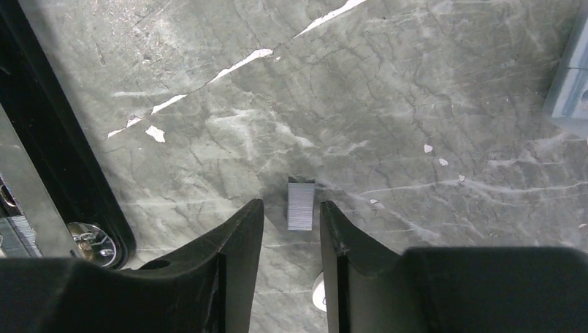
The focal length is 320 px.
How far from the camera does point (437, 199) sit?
0.503 feet

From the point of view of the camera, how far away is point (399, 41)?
0.403 ft

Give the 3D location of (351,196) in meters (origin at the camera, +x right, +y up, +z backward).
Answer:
(0.028, -0.015, -0.154)

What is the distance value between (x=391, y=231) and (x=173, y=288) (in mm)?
131

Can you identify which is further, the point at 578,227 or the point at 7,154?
the point at 578,227

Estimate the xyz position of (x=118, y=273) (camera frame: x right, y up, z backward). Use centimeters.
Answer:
(-2.3, -1.4, -4.3)

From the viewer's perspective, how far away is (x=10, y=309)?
0.031 m

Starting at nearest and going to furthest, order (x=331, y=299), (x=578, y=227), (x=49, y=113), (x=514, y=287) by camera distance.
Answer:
1. (x=514, y=287)
2. (x=331, y=299)
3. (x=49, y=113)
4. (x=578, y=227)

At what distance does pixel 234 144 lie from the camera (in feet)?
0.471

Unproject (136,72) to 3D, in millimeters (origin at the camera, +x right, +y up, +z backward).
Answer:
(-64, 38, -131)

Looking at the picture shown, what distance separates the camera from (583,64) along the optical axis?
117mm

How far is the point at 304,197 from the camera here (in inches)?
6.00

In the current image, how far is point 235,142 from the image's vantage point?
0.143 meters

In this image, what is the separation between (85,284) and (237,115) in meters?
0.107

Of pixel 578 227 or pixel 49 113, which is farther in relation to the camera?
pixel 578 227

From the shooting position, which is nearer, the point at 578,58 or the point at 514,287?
the point at 514,287

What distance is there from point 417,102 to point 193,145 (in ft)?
0.328

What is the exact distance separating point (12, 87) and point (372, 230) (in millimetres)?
164

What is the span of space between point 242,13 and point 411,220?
0.403 feet

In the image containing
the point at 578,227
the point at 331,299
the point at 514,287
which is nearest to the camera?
the point at 514,287

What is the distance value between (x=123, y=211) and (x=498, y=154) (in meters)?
0.183

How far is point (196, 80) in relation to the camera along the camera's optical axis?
132mm

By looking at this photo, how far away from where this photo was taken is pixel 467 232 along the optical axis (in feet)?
0.530
